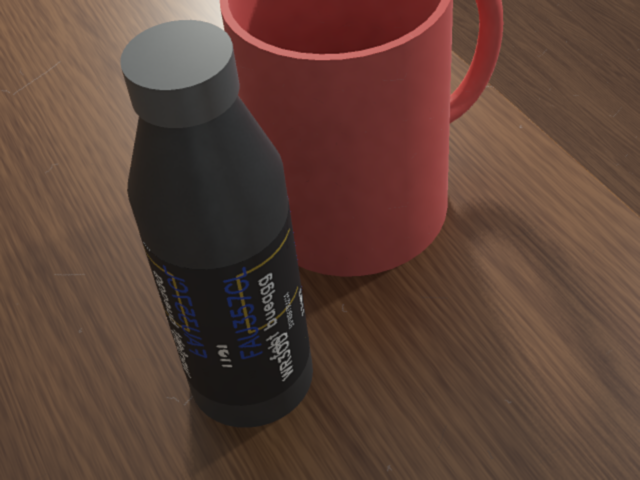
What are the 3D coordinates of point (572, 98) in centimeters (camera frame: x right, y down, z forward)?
(38.7, -21.7, 148.8)

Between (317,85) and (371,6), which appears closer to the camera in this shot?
(317,85)

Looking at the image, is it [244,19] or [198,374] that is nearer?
[198,374]

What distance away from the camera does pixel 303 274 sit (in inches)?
15.75

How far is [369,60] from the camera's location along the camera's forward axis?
12.49 inches

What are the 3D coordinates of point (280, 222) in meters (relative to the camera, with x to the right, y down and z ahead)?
(-0.012, -0.005, 0.293)

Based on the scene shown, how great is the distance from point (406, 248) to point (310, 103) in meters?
0.089

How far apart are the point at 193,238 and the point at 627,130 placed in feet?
4.148

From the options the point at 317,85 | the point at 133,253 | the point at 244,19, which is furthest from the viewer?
the point at 133,253

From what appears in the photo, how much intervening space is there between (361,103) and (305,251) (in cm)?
8.3

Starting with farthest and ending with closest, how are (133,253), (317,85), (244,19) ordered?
(133,253), (244,19), (317,85)

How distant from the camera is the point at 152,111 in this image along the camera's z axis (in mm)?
255

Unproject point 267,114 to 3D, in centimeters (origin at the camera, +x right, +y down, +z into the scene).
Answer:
(-1.9, -4.5, 34.5)

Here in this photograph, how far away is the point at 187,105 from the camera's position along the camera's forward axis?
0.826ft

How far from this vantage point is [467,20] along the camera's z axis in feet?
5.382

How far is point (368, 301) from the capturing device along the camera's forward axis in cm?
38.8

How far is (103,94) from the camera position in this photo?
48.9cm

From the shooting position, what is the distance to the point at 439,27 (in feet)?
1.080

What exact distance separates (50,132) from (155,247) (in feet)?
0.688

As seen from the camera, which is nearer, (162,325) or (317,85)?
(317,85)

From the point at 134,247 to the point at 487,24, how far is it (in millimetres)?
175

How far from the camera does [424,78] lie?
33.7 cm
